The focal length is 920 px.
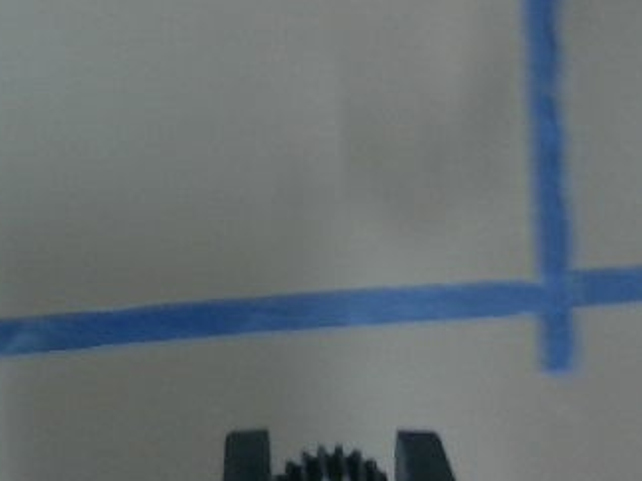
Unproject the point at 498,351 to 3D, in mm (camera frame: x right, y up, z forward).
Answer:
(47, -29, 252)

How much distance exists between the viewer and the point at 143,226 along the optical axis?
0.235m

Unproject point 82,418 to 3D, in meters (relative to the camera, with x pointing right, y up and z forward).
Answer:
(-0.064, -0.048, 0.247)

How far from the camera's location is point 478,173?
0.239m

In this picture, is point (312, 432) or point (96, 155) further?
point (312, 432)

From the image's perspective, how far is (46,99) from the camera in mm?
225

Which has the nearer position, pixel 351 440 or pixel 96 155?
pixel 96 155

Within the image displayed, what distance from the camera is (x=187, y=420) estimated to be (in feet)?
0.819

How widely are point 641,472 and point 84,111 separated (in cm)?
17.9

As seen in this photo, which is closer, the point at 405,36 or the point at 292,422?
the point at 405,36

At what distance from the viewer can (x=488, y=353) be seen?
25.2 centimetres

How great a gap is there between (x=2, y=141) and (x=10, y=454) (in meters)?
0.085

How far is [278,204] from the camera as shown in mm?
237

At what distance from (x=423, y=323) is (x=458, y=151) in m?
0.047

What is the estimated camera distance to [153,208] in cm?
23.4

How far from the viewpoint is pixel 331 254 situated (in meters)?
0.241

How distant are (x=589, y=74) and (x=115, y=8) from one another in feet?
0.395

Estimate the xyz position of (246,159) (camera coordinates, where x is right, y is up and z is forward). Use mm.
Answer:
(-19, 21, 233)

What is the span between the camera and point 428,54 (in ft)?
0.757

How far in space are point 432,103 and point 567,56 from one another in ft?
0.118

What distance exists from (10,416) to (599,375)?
0.518ft
